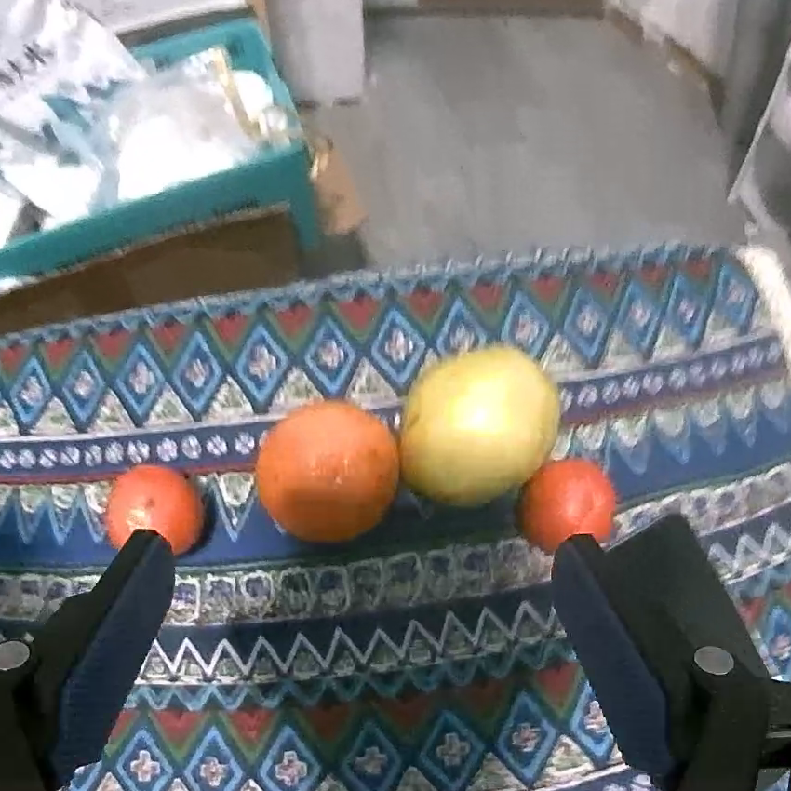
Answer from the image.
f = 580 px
**how wide the yellow-green fruit at pixel (481, 417) is?
(A) 7 centimetres (B) 4 centimetres (C) 2 centimetres (D) 12 centimetres**
A

**depth from camera for the yellow-green fruit at pixel (481, 417)
(A) 24 centimetres (B) 41 centimetres (C) 14 centimetres**
A

**Please report the distance between the lens and the patterned cloth.
(A) 22 centimetres (B) 11 centimetres**
A

